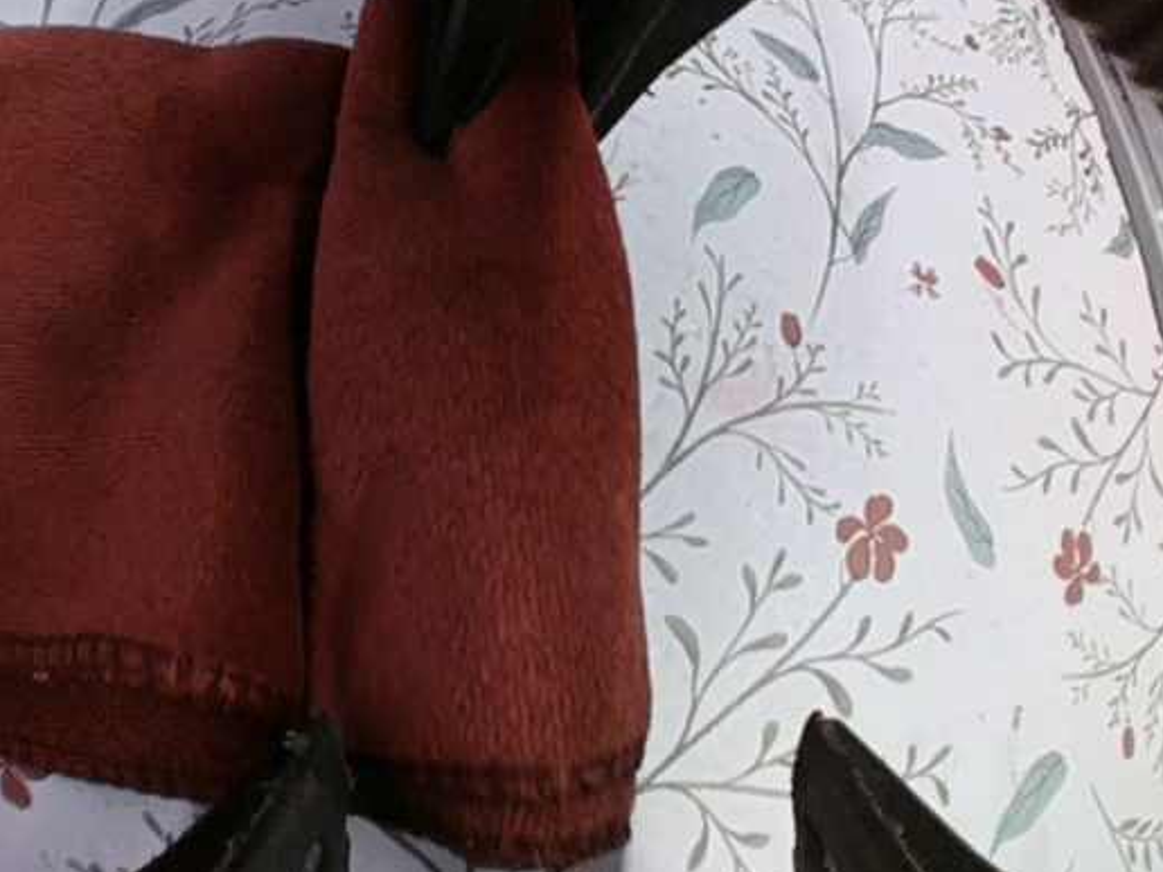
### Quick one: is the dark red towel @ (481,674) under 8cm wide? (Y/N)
Y

